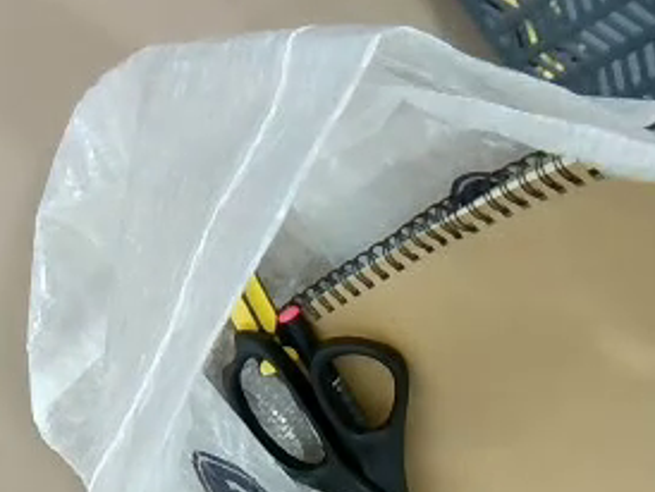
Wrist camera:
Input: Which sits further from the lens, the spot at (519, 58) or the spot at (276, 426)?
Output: the spot at (519, 58)
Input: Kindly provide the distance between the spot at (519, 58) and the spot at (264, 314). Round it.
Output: around 17 centimetres
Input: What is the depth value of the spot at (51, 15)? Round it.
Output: around 35 centimetres
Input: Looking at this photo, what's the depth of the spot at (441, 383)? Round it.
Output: around 31 centimetres
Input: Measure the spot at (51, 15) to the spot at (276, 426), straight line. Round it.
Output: around 20 centimetres
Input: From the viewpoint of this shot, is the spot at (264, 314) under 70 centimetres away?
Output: yes
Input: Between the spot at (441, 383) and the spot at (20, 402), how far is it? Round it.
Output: around 17 centimetres
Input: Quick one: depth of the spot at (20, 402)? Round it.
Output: around 33 centimetres
